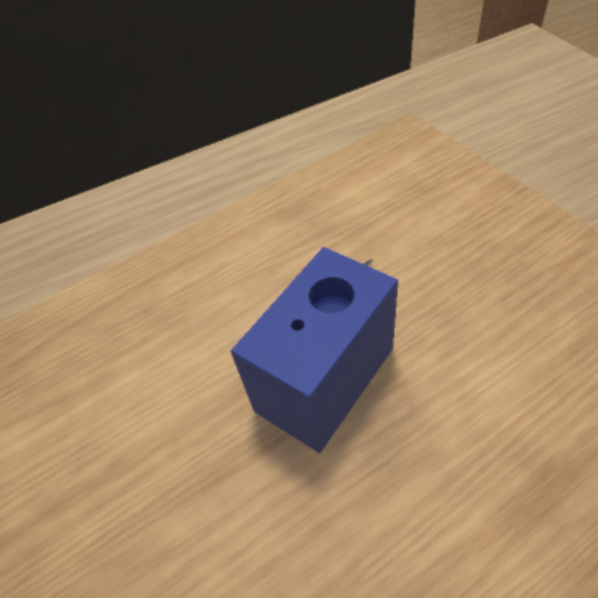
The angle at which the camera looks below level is 51 deg.
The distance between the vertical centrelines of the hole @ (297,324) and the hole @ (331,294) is 3 cm.
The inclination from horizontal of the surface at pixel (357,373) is 90 deg.
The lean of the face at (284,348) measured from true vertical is 90 deg.
